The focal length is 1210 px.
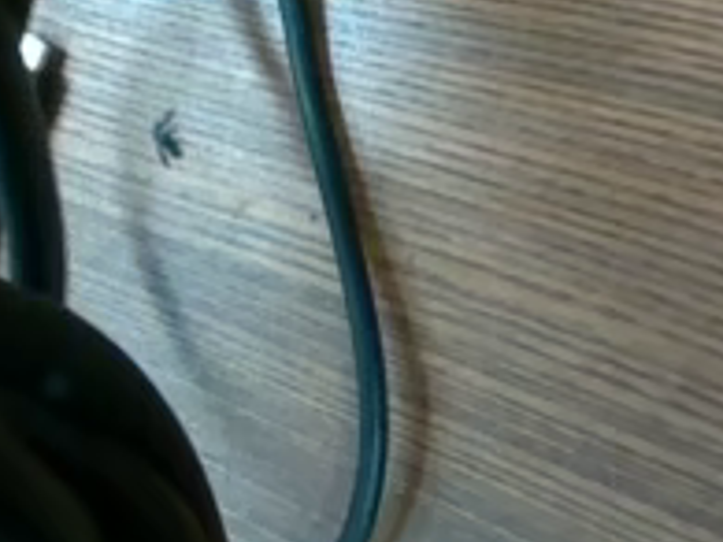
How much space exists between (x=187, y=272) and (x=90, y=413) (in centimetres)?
18.1

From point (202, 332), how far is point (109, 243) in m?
0.031

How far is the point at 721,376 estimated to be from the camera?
8.63 inches

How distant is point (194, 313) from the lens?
26.5 centimetres

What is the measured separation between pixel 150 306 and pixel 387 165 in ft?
0.220

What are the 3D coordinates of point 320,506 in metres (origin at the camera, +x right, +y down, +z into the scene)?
(-0.010, 0.049, 0.257)

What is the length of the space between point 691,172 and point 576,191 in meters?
0.020

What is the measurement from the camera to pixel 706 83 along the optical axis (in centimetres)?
21.4

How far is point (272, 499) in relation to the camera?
0.262 metres

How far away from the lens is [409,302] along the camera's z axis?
24.3 cm

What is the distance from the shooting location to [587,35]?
22.2cm

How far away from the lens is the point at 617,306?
0.226 meters

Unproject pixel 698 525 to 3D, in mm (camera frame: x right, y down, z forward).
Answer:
(56, 43, 224)

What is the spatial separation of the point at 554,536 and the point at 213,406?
0.250 ft

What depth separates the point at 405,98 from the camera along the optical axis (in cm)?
23.8

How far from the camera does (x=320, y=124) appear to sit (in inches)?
9.62

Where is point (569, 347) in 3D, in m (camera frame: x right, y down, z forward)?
(0.036, 0.013, 0.230)
